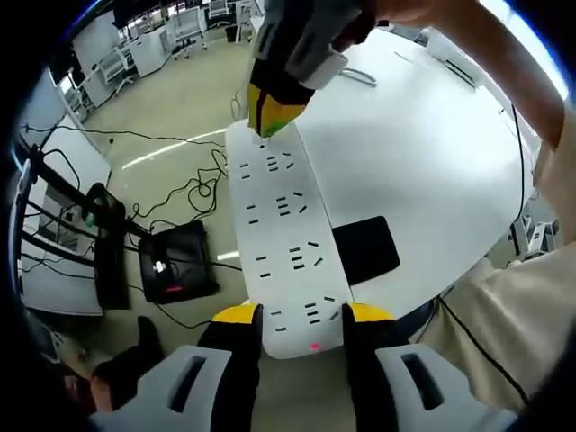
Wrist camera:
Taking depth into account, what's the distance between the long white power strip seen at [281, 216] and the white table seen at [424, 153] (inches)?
8.4 inches
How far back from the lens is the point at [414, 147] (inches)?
8.2 inches
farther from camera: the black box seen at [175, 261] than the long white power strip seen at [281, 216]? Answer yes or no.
yes
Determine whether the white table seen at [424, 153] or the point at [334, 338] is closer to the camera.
the point at [334, 338]
